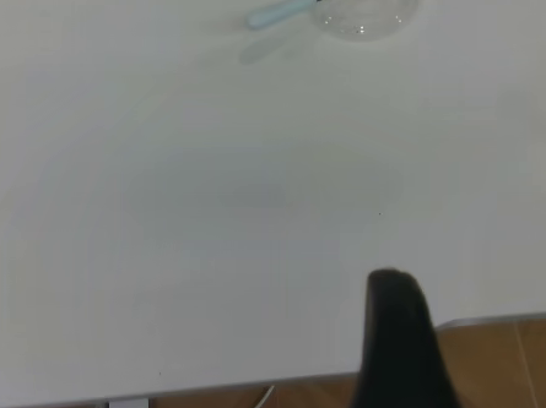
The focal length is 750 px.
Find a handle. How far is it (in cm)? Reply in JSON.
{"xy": [263, 18], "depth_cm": 55.6}
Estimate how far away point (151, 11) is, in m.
0.560
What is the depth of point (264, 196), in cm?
49.5
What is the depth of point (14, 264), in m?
0.476
